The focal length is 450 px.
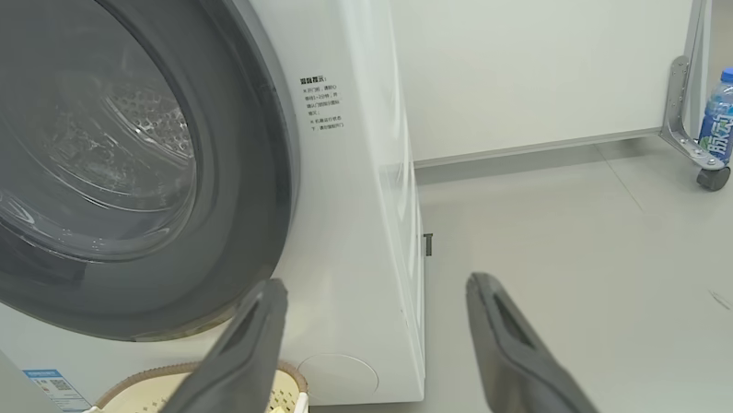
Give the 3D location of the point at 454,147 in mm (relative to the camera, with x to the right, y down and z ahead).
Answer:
(208, -137, 1085)

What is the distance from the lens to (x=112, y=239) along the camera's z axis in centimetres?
52.4

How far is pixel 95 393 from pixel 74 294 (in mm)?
242

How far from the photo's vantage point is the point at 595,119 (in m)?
1.03

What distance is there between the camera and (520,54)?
96.9cm

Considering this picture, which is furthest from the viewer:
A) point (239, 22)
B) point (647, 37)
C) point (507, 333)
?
point (647, 37)

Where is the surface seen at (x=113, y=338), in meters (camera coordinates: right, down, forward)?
(-0.296, 0.155, 0.529)

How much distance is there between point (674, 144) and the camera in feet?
3.21

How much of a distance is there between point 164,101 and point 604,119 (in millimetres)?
939

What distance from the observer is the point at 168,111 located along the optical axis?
454 mm

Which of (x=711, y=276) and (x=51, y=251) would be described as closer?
(x=51, y=251)

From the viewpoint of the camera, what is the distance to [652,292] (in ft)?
2.30

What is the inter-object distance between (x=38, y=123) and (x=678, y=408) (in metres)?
0.80

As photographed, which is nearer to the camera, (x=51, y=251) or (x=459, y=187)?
(x=51, y=251)

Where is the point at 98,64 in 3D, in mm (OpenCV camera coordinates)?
(-250, -133, 435)

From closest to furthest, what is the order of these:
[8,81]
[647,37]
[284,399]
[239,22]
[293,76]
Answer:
[239,22] < [293,76] < [8,81] < [284,399] < [647,37]

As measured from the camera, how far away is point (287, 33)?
0.36 m

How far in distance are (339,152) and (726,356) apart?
0.59 m

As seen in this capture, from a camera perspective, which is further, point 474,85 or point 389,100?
point 474,85

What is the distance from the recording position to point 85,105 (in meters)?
0.46

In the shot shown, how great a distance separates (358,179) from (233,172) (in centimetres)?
11.0

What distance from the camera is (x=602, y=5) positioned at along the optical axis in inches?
35.82

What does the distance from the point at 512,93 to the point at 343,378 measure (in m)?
0.73
